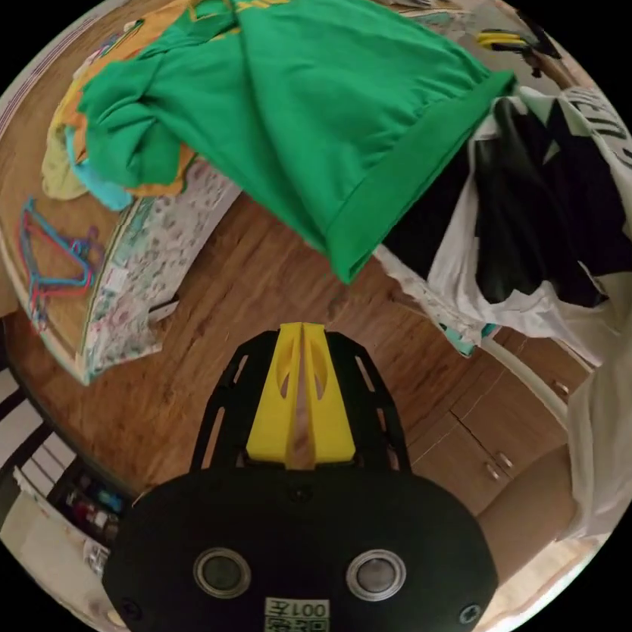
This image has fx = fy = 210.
Query: In terms of depth, which comes first from the camera: point <130, 292> or point <254, 248>?
Result: Point <130, 292>
Query: What's the depth to point <204, 317>? (Unit: cm)
Result: ~82.0 cm
Query: Figure out whether point <297, 294> or point <136, 259> is nearer the camera.
Result: Point <136, 259>
Query: Point <318, 311> from point <402, 259>, distance? (Unit: cm)
Result: ~58.2 cm
Query: Estimate depth: point <402, 259>. (Unit: cm)
Result: ~30.5 cm
Query: distance point <204, 317> and point <254, 248>
(Unit: cm)
Result: ~35.6 cm
